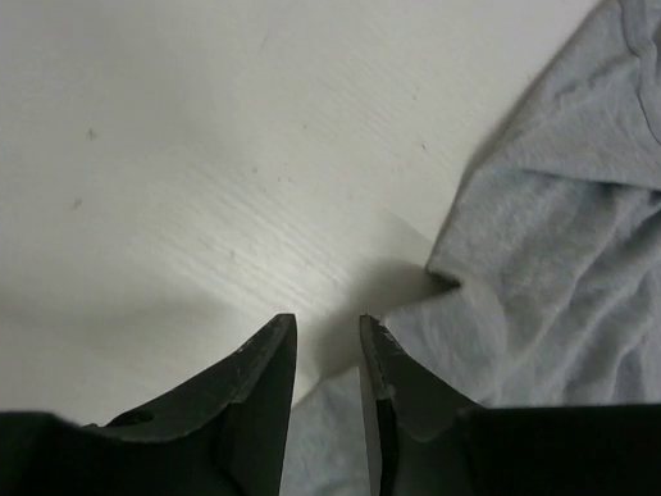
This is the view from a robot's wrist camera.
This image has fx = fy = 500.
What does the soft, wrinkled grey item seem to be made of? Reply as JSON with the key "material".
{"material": "fabric"}
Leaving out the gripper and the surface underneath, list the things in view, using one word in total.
Cloth
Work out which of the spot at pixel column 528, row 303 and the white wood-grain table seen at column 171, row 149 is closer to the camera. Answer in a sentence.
Of the spot at pixel column 528, row 303 and the white wood-grain table seen at column 171, row 149, the shallower in depth is the white wood-grain table seen at column 171, row 149.
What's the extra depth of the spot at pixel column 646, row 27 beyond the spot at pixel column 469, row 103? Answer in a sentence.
Taking the spot at pixel column 469, row 103 as the reference, the spot at pixel column 646, row 27 is farther away by 2.8 inches.
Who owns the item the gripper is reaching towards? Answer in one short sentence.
The photo can't show who owns it.
